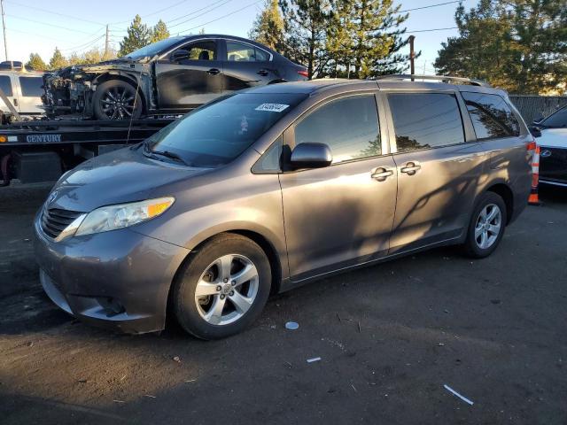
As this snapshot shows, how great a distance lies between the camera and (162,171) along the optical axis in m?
3.37

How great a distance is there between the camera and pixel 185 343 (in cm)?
331

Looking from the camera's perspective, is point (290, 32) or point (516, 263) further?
point (290, 32)

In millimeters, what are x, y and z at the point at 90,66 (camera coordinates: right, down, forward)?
(-2761, -2088, 6930)

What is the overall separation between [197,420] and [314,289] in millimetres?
1941

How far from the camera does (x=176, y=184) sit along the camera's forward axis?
3.13 meters

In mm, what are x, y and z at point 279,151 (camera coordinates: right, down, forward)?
(-29, -443, 3527)

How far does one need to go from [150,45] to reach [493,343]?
7021 mm

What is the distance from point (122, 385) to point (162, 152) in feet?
6.01

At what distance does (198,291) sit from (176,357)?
17.5 inches

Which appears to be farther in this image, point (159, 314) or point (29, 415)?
point (159, 314)

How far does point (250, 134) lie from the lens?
3.62 m

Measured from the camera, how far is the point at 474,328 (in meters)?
3.66

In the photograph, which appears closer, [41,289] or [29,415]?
[29,415]

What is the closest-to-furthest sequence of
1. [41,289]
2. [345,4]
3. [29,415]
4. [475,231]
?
1. [29,415]
2. [41,289]
3. [475,231]
4. [345,4]

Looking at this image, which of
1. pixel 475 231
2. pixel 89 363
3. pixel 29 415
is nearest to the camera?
pixel 29 415

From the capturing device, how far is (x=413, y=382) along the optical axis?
117 inches

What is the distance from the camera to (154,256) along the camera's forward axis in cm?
293

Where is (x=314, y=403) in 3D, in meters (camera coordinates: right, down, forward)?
(0.17, 1.07, 2.72)

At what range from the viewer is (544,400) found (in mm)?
2816

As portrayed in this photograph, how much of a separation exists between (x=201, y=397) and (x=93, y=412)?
573mm

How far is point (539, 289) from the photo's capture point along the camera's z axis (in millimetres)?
4488

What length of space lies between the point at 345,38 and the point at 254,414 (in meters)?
27.1
